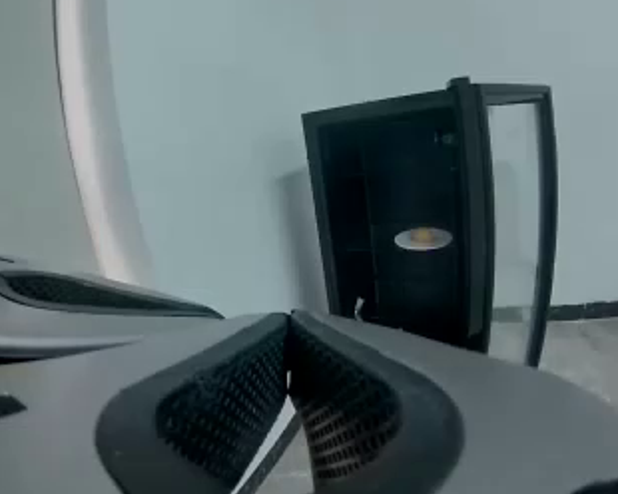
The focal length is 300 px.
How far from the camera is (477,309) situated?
660mm

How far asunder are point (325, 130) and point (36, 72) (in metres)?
0.689

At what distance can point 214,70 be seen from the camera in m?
0.651

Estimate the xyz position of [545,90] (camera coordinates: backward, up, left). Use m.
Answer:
(-0.627, 0.374, -0.653)

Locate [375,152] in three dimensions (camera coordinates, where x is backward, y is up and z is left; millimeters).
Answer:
(-947, 303, -224)

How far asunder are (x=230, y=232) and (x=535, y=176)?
2.848ft

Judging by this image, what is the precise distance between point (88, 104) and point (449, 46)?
51.10 inches

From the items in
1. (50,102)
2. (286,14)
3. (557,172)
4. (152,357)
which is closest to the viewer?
(152,357)

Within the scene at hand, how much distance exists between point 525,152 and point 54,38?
1218 mm

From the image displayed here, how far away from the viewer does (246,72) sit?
761 millimetres

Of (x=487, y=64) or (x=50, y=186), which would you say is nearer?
(x=50, y=186)

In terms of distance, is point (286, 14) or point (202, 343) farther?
point (286, 14)

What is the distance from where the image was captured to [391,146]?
916mm

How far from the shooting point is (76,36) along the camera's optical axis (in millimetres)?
407

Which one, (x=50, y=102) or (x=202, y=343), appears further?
(x=50, y=102)

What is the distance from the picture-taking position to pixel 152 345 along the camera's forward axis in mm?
81

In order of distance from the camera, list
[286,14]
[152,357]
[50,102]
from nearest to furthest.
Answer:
[152,357]
[50,102]
[286,14]

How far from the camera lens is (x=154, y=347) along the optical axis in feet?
0.263

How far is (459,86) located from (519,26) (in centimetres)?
86.7

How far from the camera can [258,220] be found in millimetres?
890

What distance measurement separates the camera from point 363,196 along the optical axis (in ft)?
3.353

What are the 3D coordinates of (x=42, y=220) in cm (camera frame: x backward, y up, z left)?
(-48.8, 2.1, 53.4)

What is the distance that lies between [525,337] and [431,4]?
4.373 ft
